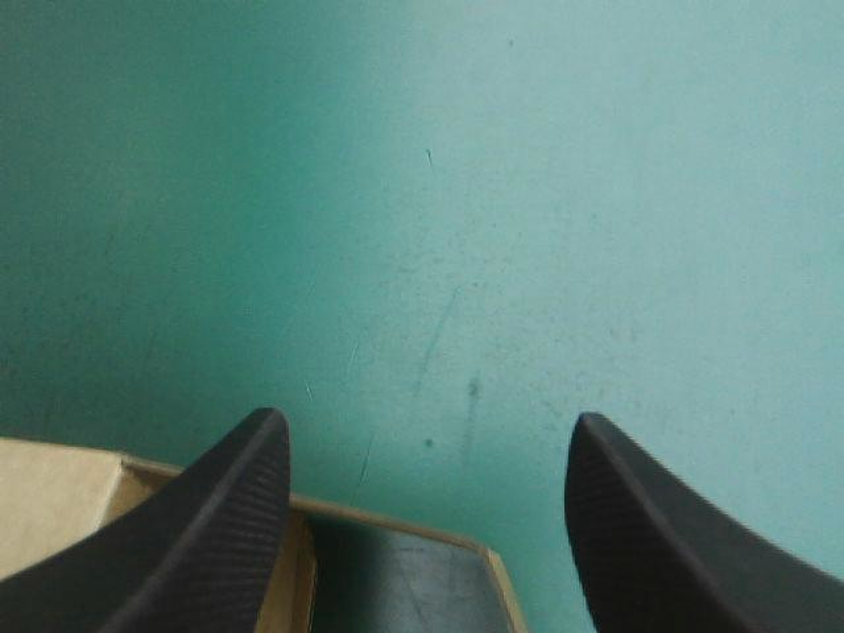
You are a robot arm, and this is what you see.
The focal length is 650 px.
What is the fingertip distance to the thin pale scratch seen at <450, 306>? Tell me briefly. I estimate 25.4 centimeters.
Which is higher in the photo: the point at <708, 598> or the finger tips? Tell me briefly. The finger tips are higher in the photo.
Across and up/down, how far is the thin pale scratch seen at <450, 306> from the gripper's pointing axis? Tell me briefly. Go 1.5 centimeters right and 7.1 centimeters down.
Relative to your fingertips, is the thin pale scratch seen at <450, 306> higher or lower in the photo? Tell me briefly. The thin pale scratch seen at <450, 306> is higher in the photo.
